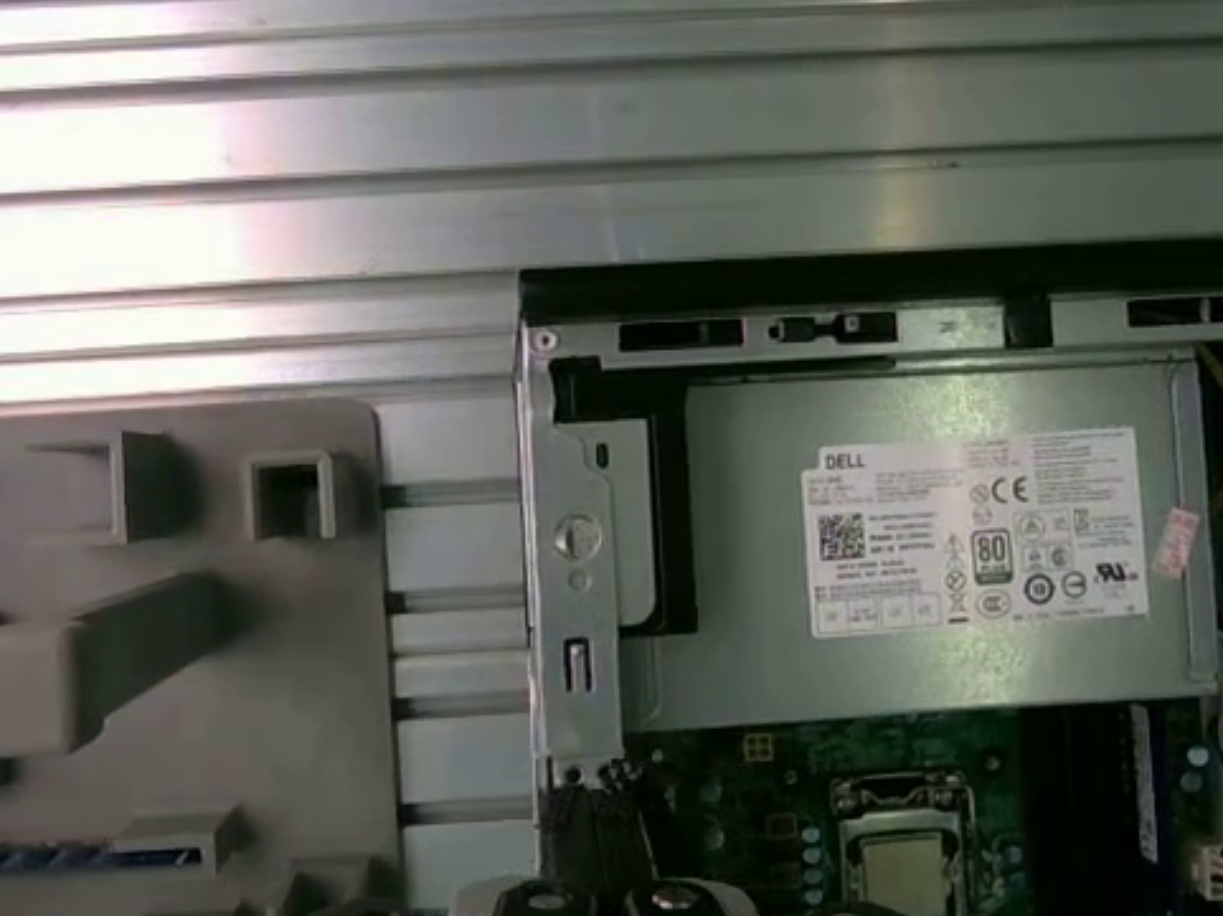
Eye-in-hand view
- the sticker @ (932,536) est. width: 4.1 centimetres.
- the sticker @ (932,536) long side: 7.7 centimetres.
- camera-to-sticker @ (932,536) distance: 22.4 centimetres.
